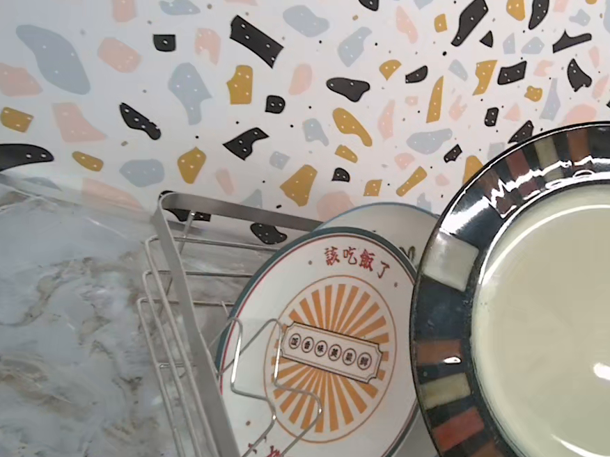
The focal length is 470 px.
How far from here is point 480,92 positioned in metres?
0.583

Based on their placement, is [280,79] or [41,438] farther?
[280,79]

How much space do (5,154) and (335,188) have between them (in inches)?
12.72

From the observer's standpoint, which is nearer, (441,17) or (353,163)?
(441,17)

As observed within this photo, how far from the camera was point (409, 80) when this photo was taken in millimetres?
556

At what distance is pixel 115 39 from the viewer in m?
0.482

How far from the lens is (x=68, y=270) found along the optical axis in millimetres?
449

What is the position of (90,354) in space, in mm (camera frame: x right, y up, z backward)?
(-147, -86, -395)

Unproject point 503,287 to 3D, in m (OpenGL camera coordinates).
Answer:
(0.111, -0.032, -0.245)

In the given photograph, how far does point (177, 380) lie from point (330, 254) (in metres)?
0.139

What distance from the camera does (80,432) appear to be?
13.69 inches

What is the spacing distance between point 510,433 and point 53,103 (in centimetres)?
47.5

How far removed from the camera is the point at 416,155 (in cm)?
61.9

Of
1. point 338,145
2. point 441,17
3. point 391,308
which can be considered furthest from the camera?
point 338,145

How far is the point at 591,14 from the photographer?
54.8 centimetres

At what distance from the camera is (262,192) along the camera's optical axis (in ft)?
1.981

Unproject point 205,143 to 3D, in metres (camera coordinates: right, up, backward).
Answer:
(-0.098, 0.085, -0.556)

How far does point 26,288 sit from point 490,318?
0.346 metres

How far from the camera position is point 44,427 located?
341mm

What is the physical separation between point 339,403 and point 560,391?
0.158m

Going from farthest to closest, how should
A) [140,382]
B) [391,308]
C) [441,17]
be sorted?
[441,17], [140,382], [391,308]

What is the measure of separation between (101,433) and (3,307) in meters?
0.115

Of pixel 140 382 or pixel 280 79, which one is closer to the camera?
pixel 140 382
